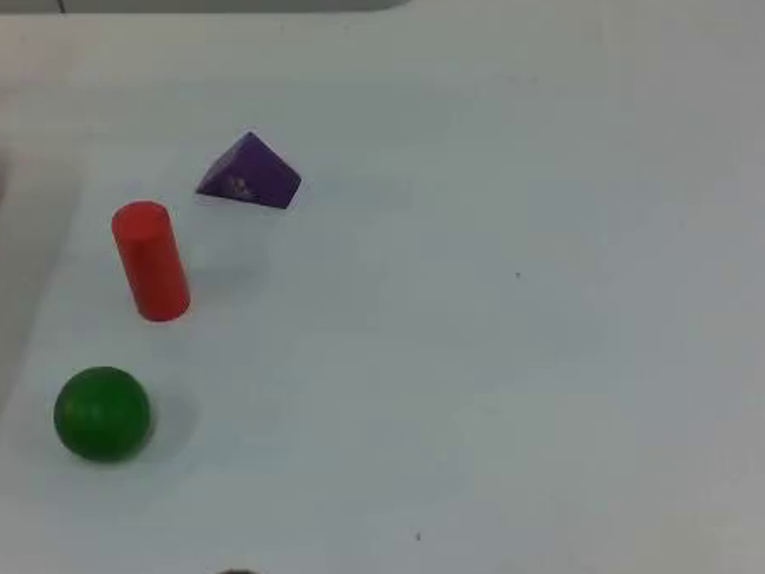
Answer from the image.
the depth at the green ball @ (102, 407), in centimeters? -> 46.6
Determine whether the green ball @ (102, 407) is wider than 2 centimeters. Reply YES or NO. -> YES.
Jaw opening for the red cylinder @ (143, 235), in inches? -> 1.1
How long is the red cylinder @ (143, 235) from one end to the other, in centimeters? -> 6.4
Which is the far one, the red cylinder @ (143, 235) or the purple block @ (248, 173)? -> purple block
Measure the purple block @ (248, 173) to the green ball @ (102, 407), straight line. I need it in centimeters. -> 18.6
